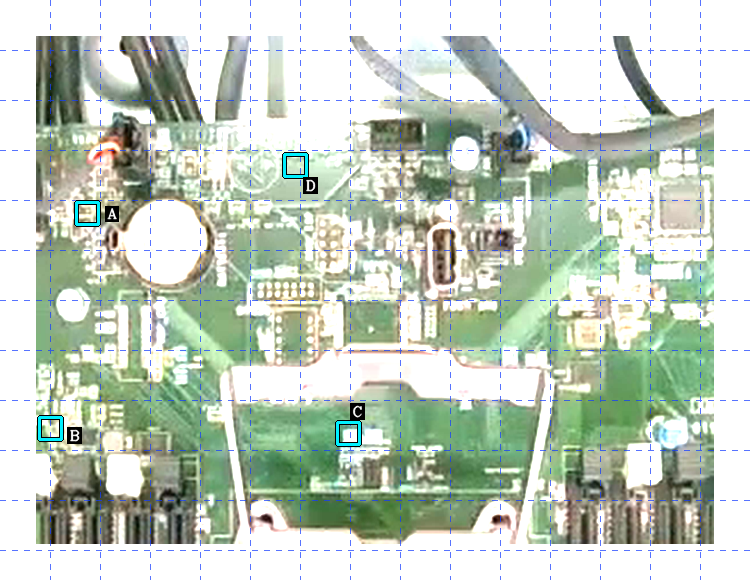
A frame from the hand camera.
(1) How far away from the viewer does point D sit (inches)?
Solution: 8.7 in
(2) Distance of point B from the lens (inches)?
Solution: 8.4 in
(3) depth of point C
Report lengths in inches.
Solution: 8.4 in
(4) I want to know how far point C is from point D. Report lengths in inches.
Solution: 2.6 in
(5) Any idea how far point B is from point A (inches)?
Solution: 2.1 in
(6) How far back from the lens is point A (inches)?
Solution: 8.7 in
